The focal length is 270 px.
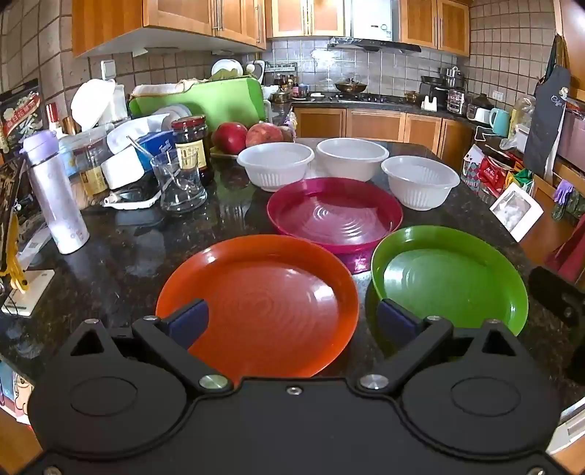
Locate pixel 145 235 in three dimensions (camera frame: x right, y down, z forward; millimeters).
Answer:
(-223, -4, 362)

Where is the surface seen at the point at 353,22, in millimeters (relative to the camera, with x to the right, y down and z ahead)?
(576, -2149, 2032)

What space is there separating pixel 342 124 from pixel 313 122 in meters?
0.273

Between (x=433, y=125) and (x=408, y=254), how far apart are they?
264.4 centimetres

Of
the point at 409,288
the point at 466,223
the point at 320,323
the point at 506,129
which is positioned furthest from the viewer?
the point at 506,129

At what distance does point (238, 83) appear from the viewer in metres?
0.614

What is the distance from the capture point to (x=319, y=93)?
2.697 meters

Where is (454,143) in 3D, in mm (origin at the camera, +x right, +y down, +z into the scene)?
(1668, -998, 2391)

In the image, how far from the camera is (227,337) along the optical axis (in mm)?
225

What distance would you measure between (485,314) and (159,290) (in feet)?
1.155

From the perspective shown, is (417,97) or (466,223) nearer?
(466,223)

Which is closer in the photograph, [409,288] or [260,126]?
[409,288]

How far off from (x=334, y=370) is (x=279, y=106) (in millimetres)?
2327

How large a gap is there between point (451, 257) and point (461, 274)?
0.033 meters

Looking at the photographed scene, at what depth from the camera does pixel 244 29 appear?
1471 mm

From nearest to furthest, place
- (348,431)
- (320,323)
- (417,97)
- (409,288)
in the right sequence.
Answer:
(348,431), (320,323), (409,288), (417,97)

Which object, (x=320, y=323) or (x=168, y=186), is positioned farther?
(x=168, y=186)

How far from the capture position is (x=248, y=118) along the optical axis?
28.03 inches

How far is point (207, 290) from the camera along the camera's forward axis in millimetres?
269

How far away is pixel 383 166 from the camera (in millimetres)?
398

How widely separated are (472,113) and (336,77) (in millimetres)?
1548

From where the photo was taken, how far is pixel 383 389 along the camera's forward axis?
0.183 ft

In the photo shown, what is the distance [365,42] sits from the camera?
6.869 feet
